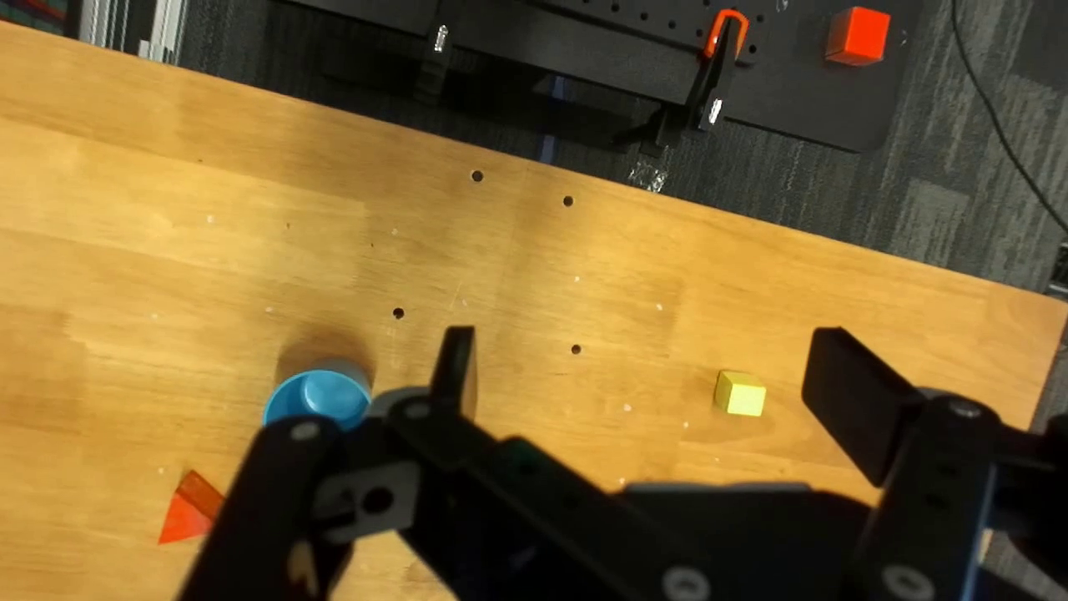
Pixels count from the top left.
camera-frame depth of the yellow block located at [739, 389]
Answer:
The z-distance from the camera to the yellow block located at [739, 389] is 57.0 cm.
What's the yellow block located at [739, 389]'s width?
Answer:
The width across the yellow block located at [739, 389] works out to 4.6 cm.
